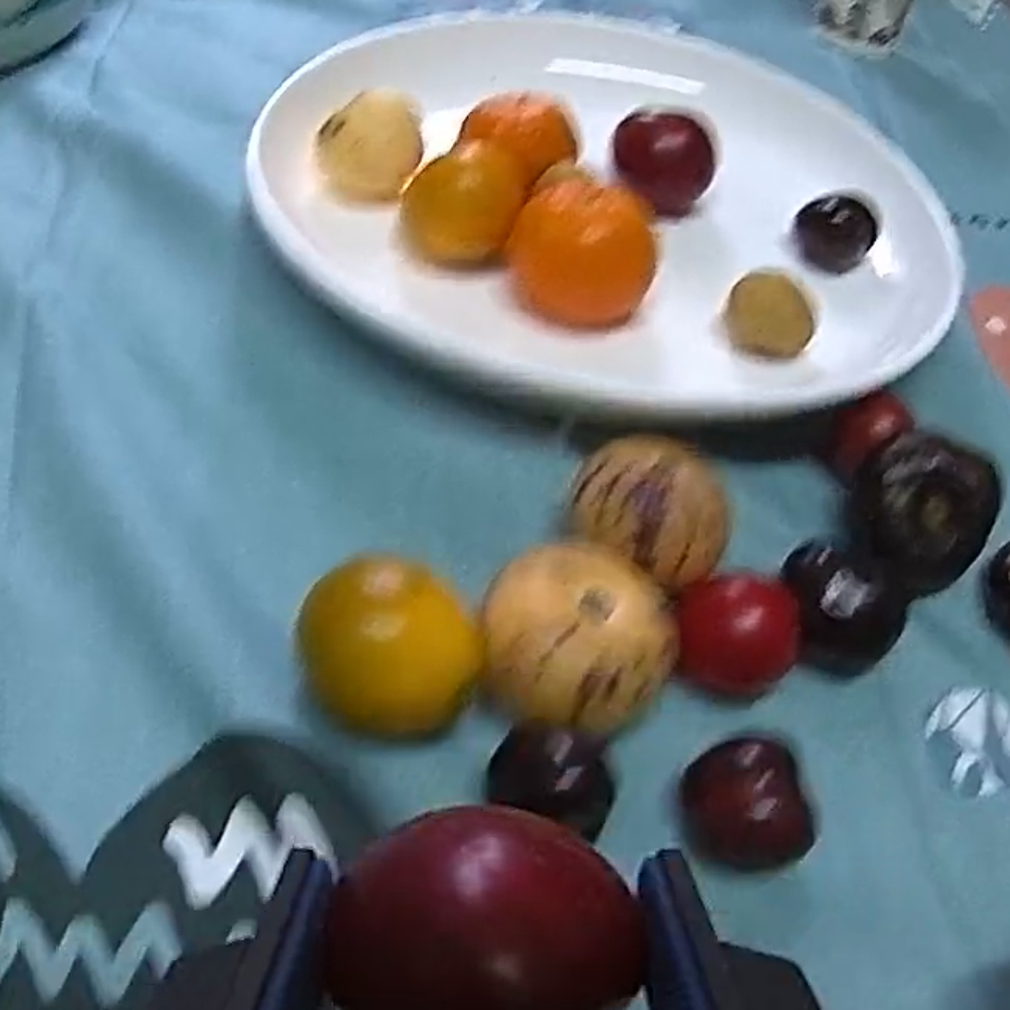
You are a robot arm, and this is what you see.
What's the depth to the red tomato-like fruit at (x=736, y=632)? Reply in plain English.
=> Along the camera's viewing axis, the red tomato-like fruit at (x=736, y=632) is 218 millimeters out.
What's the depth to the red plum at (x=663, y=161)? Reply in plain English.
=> Along the camera's viewing axis, the red plum at (x=663, y=161) is 304 millimeters out.
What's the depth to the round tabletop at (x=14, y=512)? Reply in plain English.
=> Along the camera's viewing axis, the round tabletop at (x=14, y=512) is 232 millimeters out.
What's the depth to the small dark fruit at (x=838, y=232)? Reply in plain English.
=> Along the camera's viewing axis, the small dark fruit at (x=838, y=232) is 302 millimeters out.
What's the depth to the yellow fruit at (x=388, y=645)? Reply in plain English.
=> Along the camera's viewing axis, the yellow fruit at (x=388, y=645) is 195 millimeters out.
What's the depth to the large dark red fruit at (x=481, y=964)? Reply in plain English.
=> Along the camera's viewing axis, the large dark red fruit at (x=481, y=964) is 100 millimeters out.
